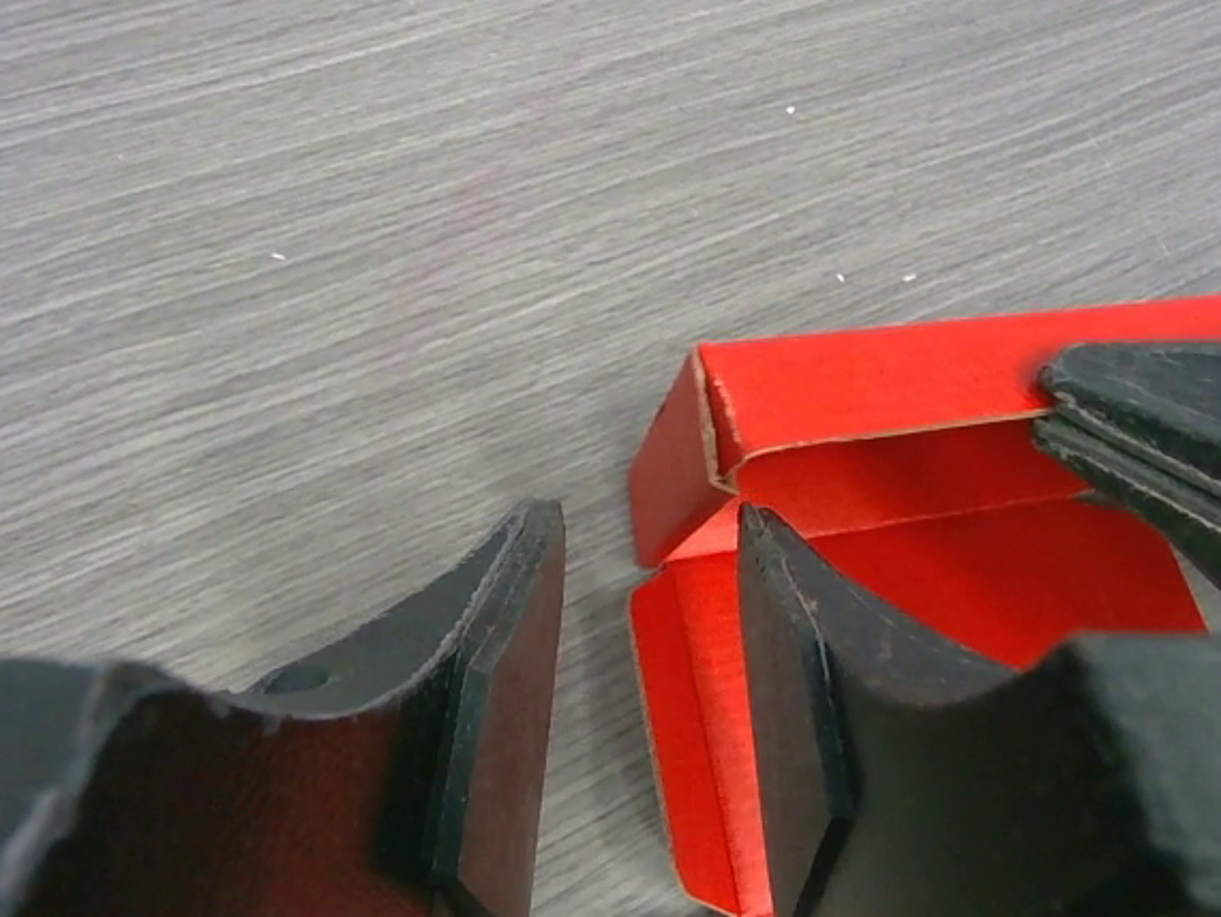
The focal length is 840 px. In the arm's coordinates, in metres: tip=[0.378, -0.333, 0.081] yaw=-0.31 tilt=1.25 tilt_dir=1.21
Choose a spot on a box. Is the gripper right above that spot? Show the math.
Box: at (883, 495)
Where the gripper would land: (611, 587)
Offset right in the picture ~ 0.066 m
Offset up in the picture ~ 0.021 m
Picture right, in the arm's axes = (cos(yaw), sin(yaw)) = (cos(-0.31), sin(-0.31)) = (0.952, -0.305)
Picture up, in the arm's axes = (-sin(yaw), cos(yaw)) = (0.305, 0.952)
Move = offset right * picture right + offset up * picture up = 0.066 * (0.952, -0.305) + 0.021 * (0.305, 0.952) = (0.069, 0.000) m
Goal = tip + move = (0.378, -0.333) + (0.069, 0.000) = (0.447, -0.333) m
Distance to move = sqrt(0.069**2 + 0.000**2) = 0.069 m
Lined up (within 0.02 m)? 0.069 >= 0.02, so no
